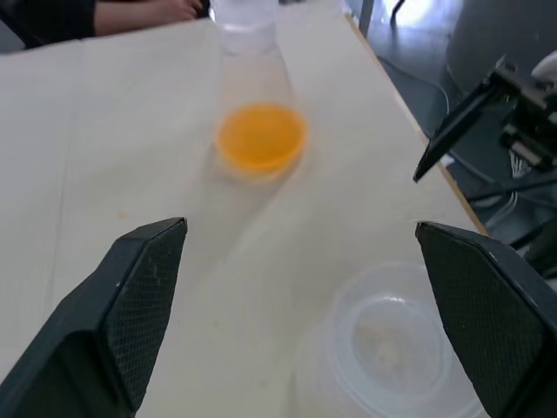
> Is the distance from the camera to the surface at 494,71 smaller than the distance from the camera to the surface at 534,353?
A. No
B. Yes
A
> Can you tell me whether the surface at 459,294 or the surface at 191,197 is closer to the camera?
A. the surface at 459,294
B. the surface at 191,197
A
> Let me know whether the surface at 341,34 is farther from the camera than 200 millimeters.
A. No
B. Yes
B
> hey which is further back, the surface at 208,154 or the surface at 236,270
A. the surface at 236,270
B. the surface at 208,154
B
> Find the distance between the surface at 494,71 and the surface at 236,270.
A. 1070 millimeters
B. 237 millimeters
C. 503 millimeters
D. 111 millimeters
B
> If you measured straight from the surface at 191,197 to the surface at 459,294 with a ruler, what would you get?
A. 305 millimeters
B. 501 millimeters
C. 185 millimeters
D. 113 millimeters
A
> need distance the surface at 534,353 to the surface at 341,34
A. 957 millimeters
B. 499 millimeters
B
